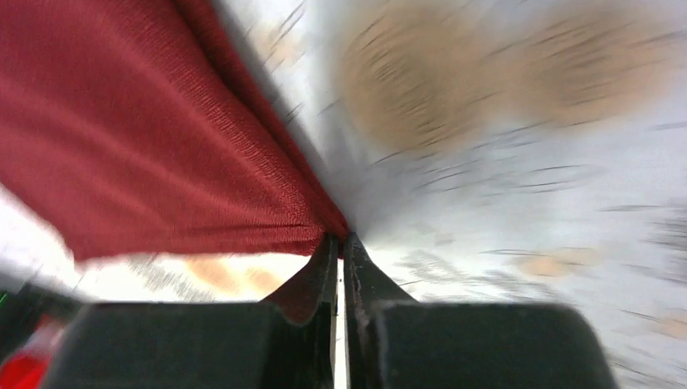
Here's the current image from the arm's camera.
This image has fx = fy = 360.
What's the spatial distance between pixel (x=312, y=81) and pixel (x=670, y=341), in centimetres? 15.4 cm
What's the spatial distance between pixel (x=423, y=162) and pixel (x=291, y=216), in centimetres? 6.0 cm
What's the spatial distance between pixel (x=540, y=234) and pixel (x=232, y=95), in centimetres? 11.4 cm
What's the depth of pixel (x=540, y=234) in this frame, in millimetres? 118 mm
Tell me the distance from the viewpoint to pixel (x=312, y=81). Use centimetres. 11.2 cm
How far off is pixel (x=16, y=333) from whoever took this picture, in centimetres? 42.0 cm
